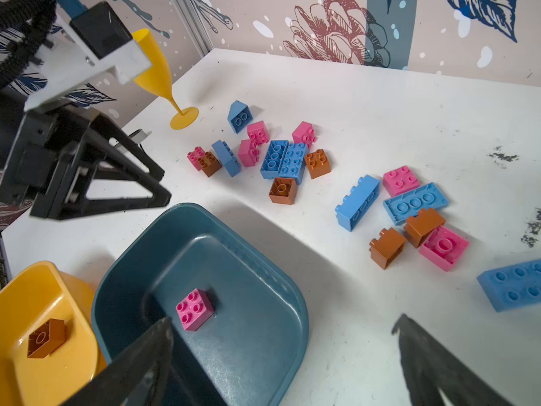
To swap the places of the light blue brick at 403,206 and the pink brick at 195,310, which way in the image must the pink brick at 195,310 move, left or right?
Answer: right
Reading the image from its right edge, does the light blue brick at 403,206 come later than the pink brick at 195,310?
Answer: no
